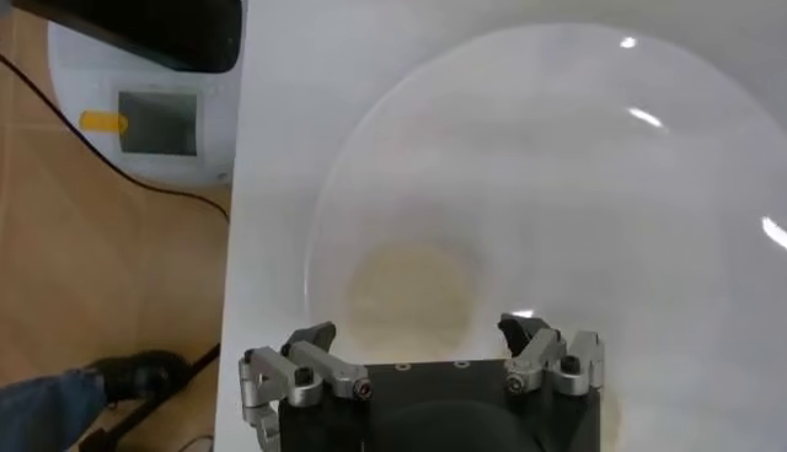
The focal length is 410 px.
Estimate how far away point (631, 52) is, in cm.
25.1
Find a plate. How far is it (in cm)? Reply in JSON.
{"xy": [641, 160], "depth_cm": 25.9}
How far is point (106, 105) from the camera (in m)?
0.795
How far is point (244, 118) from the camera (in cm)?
27.3
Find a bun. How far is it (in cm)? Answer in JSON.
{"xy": [408, 289], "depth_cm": 26.6}
